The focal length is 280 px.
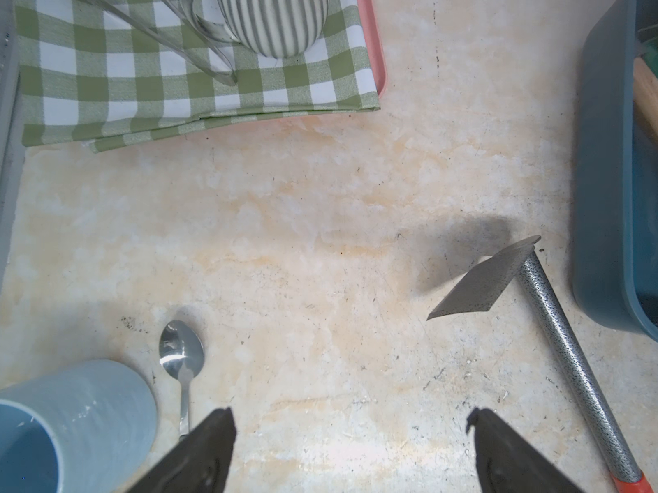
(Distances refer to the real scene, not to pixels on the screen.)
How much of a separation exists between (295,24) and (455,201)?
0.21m

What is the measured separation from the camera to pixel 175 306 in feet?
0.85

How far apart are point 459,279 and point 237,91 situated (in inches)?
11.14

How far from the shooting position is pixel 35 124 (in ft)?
0.83

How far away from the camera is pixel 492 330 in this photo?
264 millimetres

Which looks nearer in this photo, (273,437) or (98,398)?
(98,398)

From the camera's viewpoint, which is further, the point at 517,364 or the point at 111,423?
the point at 517,364

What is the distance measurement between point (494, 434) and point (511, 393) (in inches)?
9.44

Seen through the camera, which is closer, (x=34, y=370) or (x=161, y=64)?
(x=34, y=370)

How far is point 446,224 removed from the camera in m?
0.28

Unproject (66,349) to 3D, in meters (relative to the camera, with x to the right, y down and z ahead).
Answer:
(-0.229, 0.085, 0.250)

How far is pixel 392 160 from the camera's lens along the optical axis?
0.29 metres

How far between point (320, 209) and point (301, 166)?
46 mm

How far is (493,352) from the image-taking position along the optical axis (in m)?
0.26

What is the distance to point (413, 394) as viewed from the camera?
0.25 meters

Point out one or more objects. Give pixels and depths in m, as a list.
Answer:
- pink tray [381, 65]: 0.290 m

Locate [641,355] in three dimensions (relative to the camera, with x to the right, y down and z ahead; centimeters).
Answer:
(32.6, 10.6, 26.5)

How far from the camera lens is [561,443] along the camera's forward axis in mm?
250
